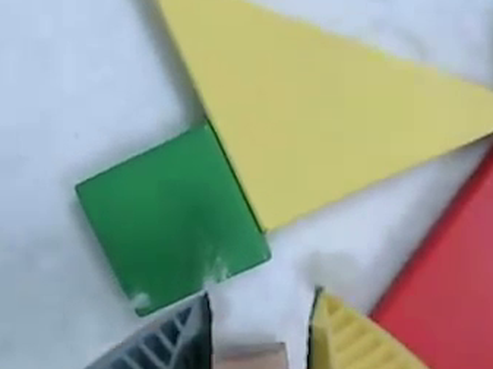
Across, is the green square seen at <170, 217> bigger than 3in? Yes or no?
no
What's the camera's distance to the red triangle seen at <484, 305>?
6.2in
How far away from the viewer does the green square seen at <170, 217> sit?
6.2in
